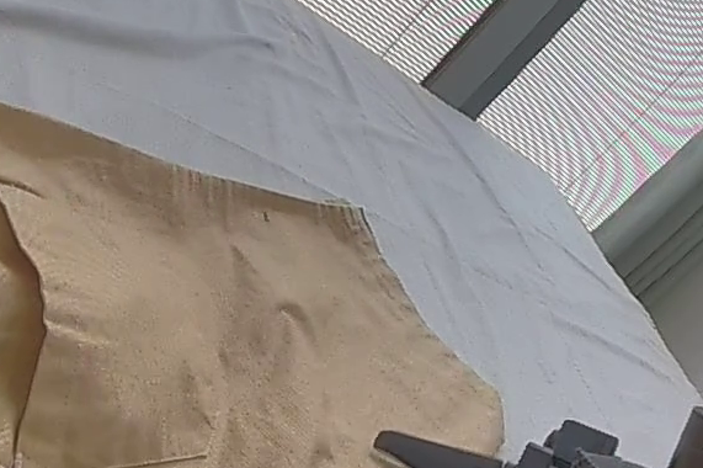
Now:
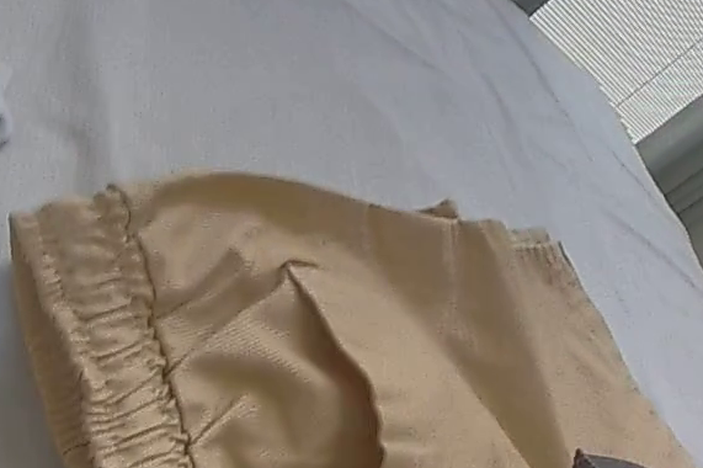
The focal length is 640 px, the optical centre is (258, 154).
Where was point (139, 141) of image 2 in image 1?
hidden
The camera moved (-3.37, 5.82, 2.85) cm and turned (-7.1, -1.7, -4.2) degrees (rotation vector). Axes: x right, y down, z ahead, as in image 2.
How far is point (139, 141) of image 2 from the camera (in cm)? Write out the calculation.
In image 1: hidden, so can't triangulate
Depth by eye ≈ 27.4 cm
